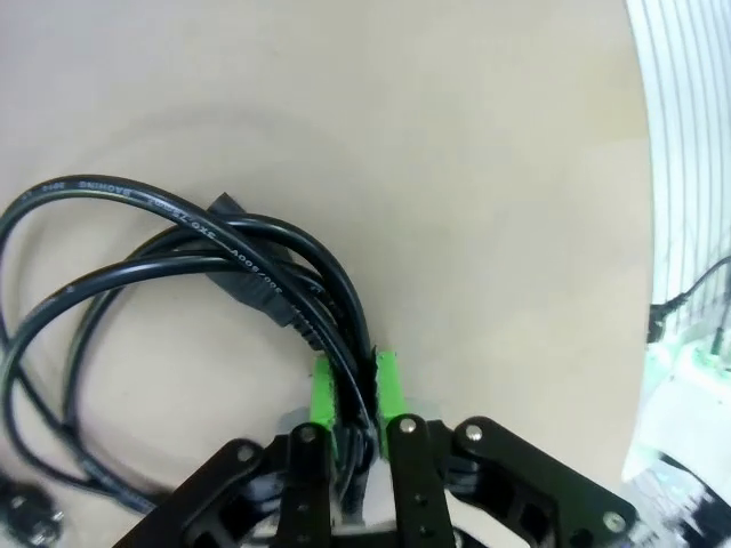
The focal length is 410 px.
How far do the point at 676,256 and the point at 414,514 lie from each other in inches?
17.95

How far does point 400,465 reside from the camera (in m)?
0.091

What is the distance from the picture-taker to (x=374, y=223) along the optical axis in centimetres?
14.4

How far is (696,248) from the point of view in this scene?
37.8 cm

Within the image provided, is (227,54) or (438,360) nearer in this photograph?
(227,54)

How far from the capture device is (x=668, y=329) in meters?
0.395

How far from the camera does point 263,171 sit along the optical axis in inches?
5.13

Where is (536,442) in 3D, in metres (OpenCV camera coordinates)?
(0.093, 0.089, 0.202)

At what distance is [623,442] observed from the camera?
0.228 meters

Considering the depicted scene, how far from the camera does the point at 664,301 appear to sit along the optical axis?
0.386 m

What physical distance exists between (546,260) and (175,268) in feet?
0.467

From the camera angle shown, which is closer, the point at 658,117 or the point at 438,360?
the point at 438,360

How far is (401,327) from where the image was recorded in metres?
0.160

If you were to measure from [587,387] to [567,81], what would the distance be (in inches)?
6.08

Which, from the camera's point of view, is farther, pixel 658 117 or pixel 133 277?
pixel 658 117

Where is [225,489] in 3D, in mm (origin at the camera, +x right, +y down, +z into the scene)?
(-33, 50, 86)
